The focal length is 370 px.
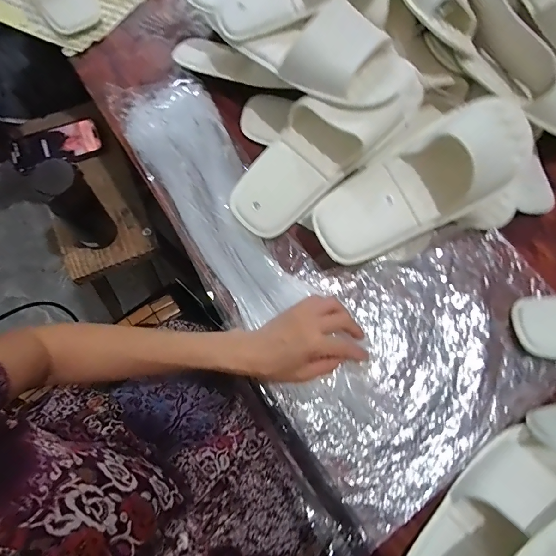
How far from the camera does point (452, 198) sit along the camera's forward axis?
404 millimetres

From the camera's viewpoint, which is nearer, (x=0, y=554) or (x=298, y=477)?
(x=0, y=554)

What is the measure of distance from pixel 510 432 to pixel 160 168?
0.538m

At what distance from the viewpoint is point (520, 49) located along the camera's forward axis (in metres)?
0.480

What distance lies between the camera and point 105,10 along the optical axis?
568 millimetres

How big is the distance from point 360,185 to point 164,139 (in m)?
0.268

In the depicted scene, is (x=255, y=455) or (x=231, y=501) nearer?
(x=231, y=501)

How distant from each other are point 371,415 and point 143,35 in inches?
25.80

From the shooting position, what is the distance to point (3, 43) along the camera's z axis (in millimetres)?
734

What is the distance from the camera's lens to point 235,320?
1.476 ft

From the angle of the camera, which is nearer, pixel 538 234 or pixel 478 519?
pixel 478 519

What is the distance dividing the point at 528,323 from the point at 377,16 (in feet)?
1.461

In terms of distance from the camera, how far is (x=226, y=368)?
383mm

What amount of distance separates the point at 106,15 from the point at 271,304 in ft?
1.719

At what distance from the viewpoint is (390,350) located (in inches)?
17.73

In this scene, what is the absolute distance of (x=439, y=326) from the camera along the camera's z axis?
465mm

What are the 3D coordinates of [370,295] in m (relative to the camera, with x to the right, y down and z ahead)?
(0.118, 0.023, 0.467)

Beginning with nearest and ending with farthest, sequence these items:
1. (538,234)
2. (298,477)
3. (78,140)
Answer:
(298,477) → (538,234) → (78,140)

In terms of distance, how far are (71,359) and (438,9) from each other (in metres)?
0.573

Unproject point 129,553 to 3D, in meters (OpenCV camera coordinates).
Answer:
(-0.098, 0.181, 0.240)

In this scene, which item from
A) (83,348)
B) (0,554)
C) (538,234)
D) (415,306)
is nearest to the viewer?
(0,554)

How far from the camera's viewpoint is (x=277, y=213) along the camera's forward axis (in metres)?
0.458

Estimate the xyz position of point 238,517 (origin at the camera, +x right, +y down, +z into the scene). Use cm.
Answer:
(-5.0, 29.9, 45.6)
